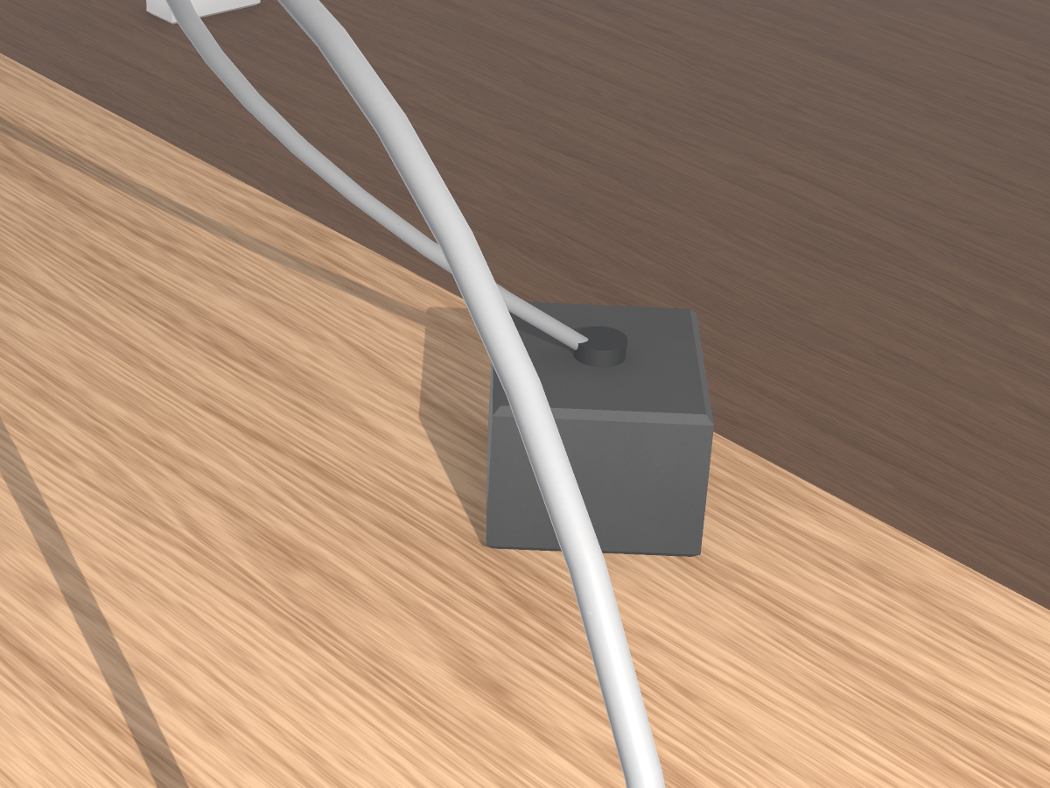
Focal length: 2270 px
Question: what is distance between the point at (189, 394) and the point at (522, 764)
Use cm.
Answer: 19.3 centimeters.

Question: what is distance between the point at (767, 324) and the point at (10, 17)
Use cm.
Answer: 128.4 centimeters.

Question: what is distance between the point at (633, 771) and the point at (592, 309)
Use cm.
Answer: 36.9 centimeters.

